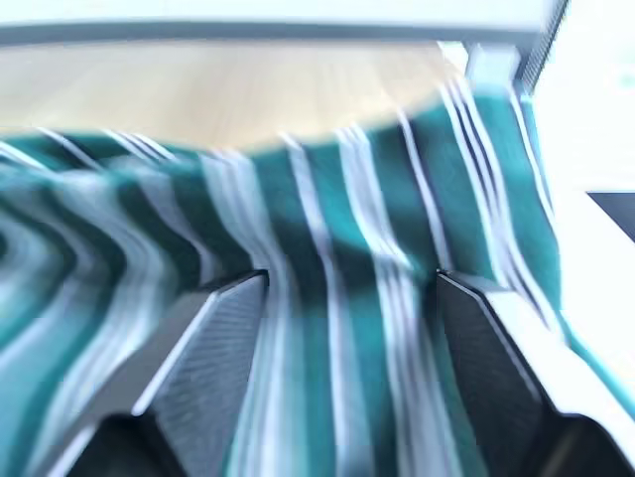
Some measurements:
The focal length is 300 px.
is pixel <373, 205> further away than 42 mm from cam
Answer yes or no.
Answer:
yes
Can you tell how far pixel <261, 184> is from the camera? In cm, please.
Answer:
9.1 cm
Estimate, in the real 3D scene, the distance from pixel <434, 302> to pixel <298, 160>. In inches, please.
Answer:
2.4 in
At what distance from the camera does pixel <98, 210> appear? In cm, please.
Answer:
9.5 cm
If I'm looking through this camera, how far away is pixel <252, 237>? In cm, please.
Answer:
9.6 cm
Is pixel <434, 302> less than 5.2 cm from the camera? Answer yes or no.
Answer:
no
